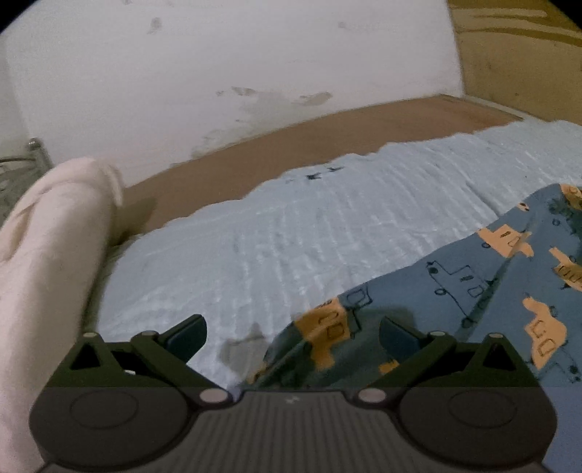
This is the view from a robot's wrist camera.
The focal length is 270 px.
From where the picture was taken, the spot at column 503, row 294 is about 15.0 cm away.
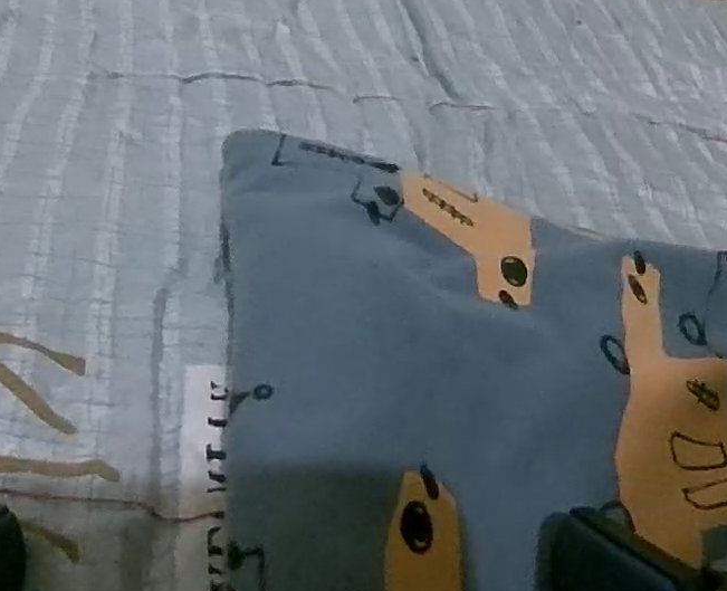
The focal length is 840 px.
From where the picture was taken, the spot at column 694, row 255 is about 19.9 cm away.
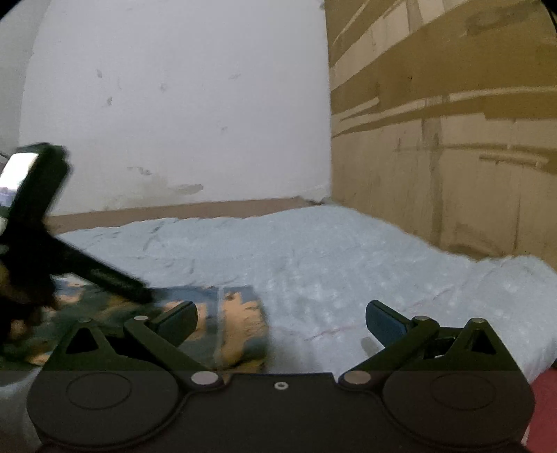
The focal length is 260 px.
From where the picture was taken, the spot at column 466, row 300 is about 18.5 cm away.
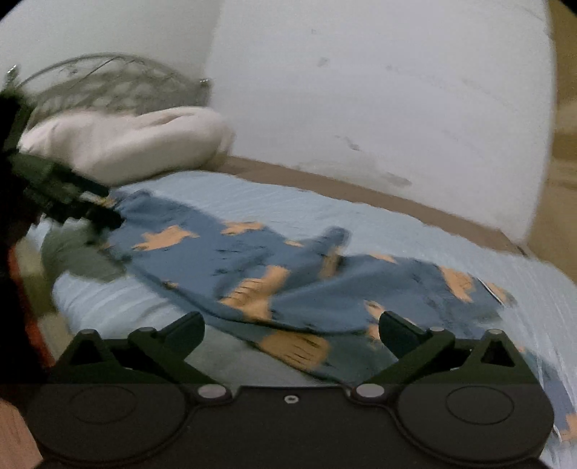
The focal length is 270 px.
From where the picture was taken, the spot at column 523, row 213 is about 98.4 cm away.
